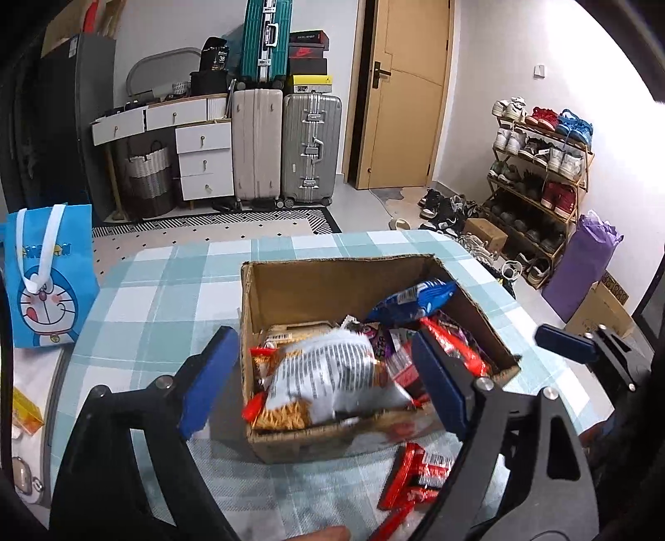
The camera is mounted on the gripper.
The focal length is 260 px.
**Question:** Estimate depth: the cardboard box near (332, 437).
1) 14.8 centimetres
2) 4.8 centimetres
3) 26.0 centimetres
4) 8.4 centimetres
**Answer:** 1) 14.8 centimetres

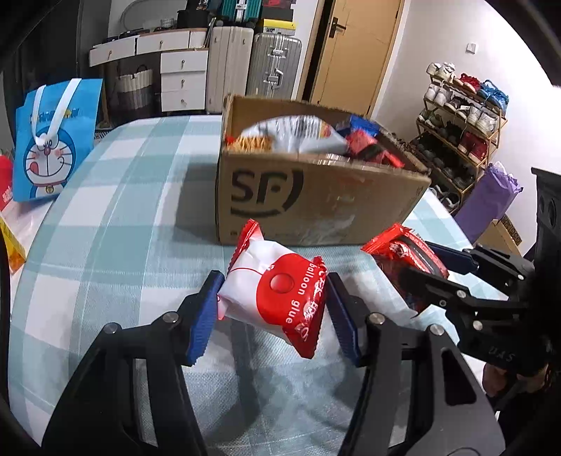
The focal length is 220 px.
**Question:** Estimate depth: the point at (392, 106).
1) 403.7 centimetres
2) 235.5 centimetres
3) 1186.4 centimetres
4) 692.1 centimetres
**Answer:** 2) 235.5 centimetres

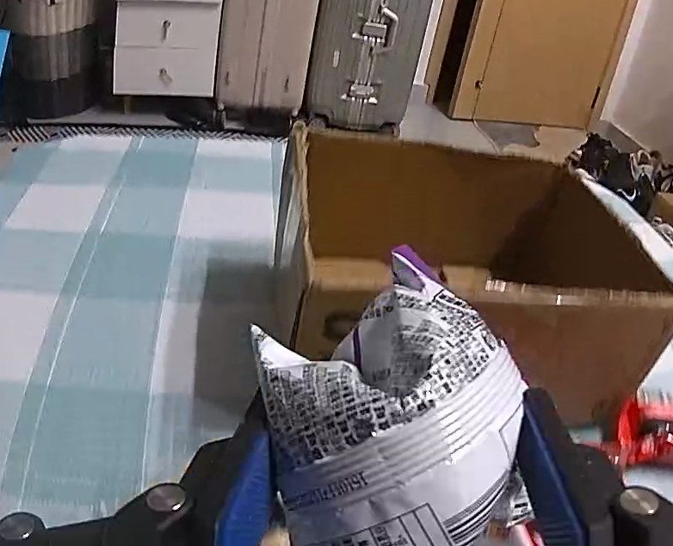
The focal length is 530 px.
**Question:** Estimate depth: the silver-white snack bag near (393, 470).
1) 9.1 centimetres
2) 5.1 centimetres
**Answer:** 1) 9.1 centimetres

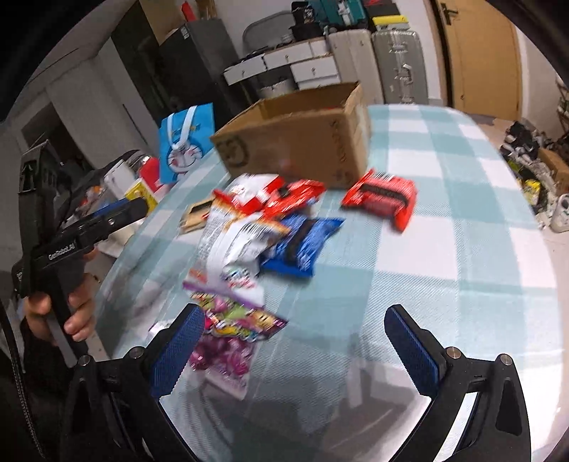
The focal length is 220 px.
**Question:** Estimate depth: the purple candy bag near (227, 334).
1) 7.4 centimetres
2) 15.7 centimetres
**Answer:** 2) 15.7 centimetres

